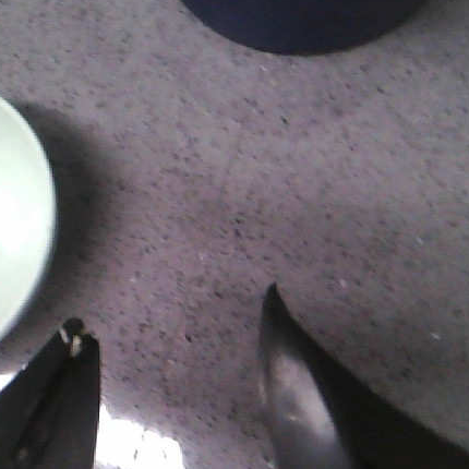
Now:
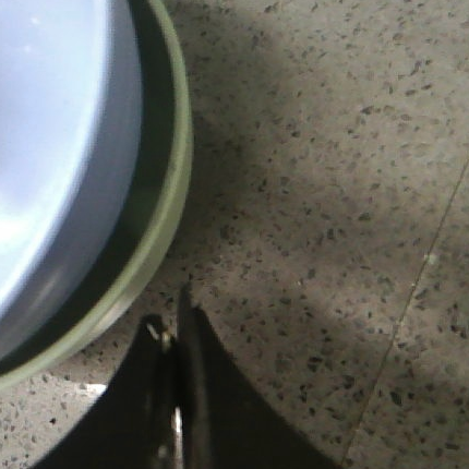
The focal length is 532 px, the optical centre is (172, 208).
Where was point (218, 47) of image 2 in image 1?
[67, 130]
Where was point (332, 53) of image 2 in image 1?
[140, 135]
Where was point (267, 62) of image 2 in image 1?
[100, 141]
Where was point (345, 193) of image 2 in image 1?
[154, 224]
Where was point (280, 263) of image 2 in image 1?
[119, 271]
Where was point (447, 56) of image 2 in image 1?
[205, 136]
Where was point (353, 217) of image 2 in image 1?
[160, 238]
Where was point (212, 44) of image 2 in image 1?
[62, 128]
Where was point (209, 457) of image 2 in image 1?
on the gripper
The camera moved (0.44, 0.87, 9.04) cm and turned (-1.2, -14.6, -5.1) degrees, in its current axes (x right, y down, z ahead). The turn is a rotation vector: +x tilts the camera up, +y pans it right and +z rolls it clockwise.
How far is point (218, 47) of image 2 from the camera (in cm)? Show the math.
Match in image 1: (67, 130)
Lens distortion: small
Without the rotation = (67, 130) rotated by (1.2, 14.6, 5.1) degrees = (211, 117)
Disparity in y = 117 − 47 = 70 px
Pixels from centre = 117 − 208 = -91 px
Depth = (focal length × move down − pixels from centre × move ahead) ÷ disparity = (532 × 0.87 − (-91) × 9.04) ÷ 70 = (462.84 − (-822.64)) ÷ 70 = 1285.48 ÷ 70 = 18.4 cm
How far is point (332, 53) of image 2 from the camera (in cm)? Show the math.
Match in image 1: (140, 135)
Lens distortion: small
Without the rotation = (140, 135) rotated by (1.2, 14.6, 5.1) degrees = (284, 126)
Disparity in y = 126 − 53 = 73 px
Pixels from centre = 126 − 208 = -82 px
Depth = (focal length × move down − pixels from centre × move ahead) ÷ disparity = (532 × 0.87 − (-82) × 9.04) ÷ 73 = (462.84 − (-741.28)) ÷ 73 = 1204.12 ÷ 73 = 16.5 cm
